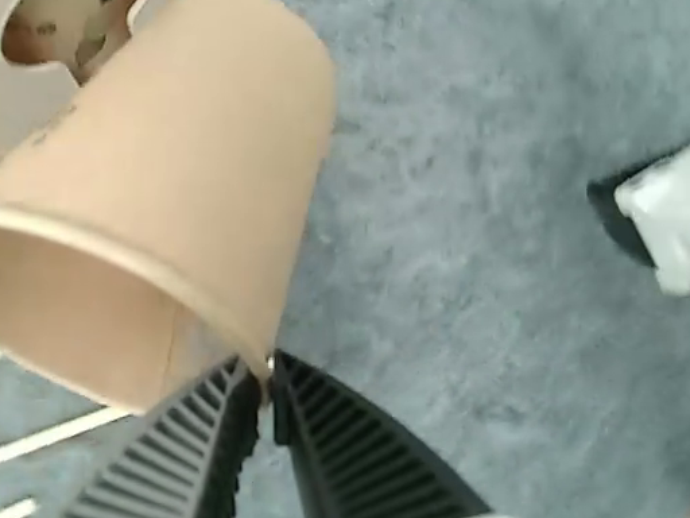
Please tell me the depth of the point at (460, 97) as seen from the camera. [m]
about 0.253 m
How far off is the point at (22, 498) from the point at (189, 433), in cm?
about 16.7 cm
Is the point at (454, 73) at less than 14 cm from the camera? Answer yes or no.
no
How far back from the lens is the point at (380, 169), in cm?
about 24.7 cm
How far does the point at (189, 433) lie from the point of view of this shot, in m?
about 0.098 m
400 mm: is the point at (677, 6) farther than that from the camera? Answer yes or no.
no
